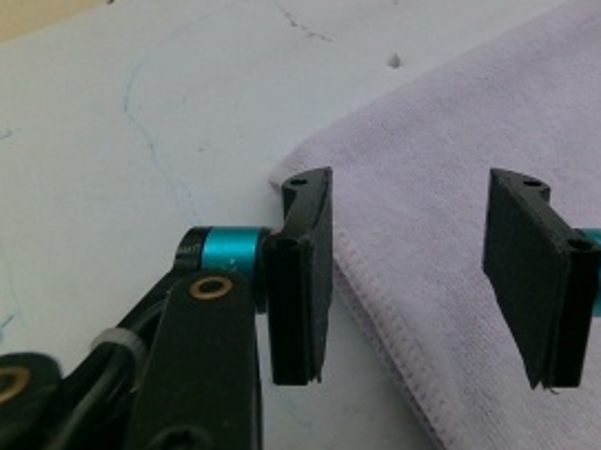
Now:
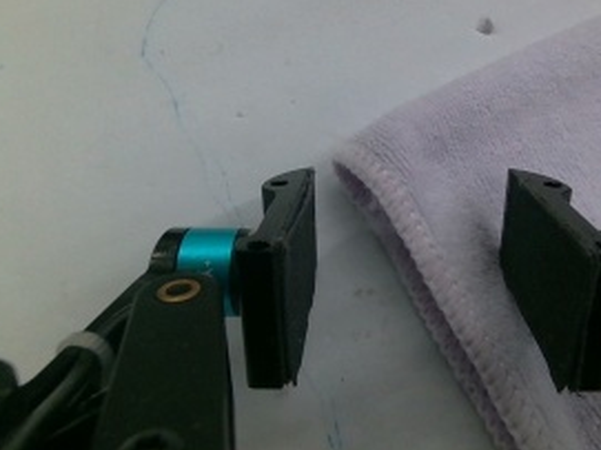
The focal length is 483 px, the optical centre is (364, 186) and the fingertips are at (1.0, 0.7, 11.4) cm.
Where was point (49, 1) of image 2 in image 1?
[52, 74]
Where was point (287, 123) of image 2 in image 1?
[237, 153]
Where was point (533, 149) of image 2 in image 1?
[424, 155]
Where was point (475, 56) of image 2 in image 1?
[385, 86]
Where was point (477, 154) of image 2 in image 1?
[377, 162]
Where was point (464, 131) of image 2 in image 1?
[364, 145]
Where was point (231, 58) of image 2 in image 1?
[193, 106]
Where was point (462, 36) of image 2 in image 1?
[375, 71]
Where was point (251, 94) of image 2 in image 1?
[209, 133]
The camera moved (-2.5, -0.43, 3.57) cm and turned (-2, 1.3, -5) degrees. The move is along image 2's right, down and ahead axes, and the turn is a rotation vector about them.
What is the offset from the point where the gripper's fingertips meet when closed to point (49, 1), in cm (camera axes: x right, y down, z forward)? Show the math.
In image 1: (52, 74)
Lens distortion: small
Corrected for the turn = (52, 74) rotated by (2, -1.3, 5) degrees = (45, 26)
Disparity in y = 26 - 1 = 25 px
Pixels from centre = 26 - 186 = -160 px
Depth = (focal length * move down - pixels from centre * move ahead) / disparity = (483 * (-0.43) - (-160) * 3.57) / 25 = (-207.69 - (-571.2)) / 25 = 363.51 / 25 = 14.5 cm
Right of the camera = (x - centre x) * depth / focal length = (49 - 364) * 14.5 / 483 = -9.5 cm
Down from the camera = (y - centre y) * depth / focal length = (1 - 186) * 14.5 / 483 = -5.6 cm
Offset = (right, down, depth) - fingertips = (-9.5, -5.6, 14.5) - (1.0, 0.7, 11.4) = (-10.5, -6.3, 3.1) cm
Between the fingers? no
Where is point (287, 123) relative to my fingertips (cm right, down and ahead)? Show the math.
In image 1: (237, 153)
Lens distortion: small
Corrected for the turn = (237, 153) rotated by (2, -1.3, 5) degrees = (229, 124)
Disparity in x = 229 - 287 = -58 px
Pixels from centre = 229 - 364 = -135 px
Depth = (focal length * move right - pixels from centre * move ahead) / disparity = (483 * (-2.5) - (-135) * 3.57) / (-58) = (-1207.5 - (-481.95)) / (-58) = -725.55 / (-58) = 12.5 cm
Right of the camera = (x - centre x) * depth / focal length = (287 - 364) * 12.5 / 483 = -2.0 cm
Down from the camera = (y - centre y) * depth / focal length = (123 - 186) * 12.5 / 483 = -1.6 cm
Offset = (right, down, depth) - fingertips = (-2.0, -1.6, 12.5) - (1.0, 0.7, 11.4) = (-3.0, -2.3, 1.1) cm
Between the fingers? no
